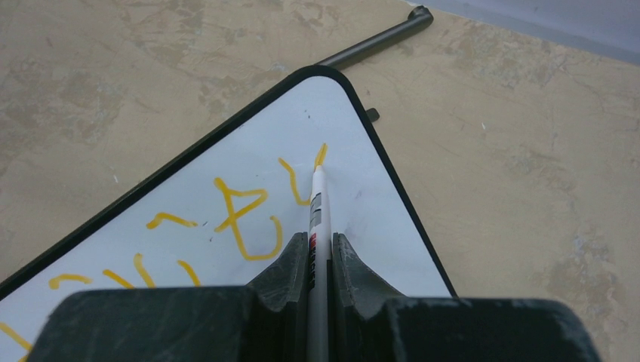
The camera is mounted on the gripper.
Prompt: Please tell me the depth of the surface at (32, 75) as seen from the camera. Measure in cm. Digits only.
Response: 38.2

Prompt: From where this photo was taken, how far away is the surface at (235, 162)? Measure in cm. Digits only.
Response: 17.1

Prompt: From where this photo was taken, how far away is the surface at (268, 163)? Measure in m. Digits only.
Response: 0.178

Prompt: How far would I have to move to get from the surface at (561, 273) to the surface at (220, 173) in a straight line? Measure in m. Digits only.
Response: 0.391

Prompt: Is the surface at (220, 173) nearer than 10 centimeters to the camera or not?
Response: no

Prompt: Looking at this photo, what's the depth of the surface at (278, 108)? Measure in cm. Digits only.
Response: 17.1

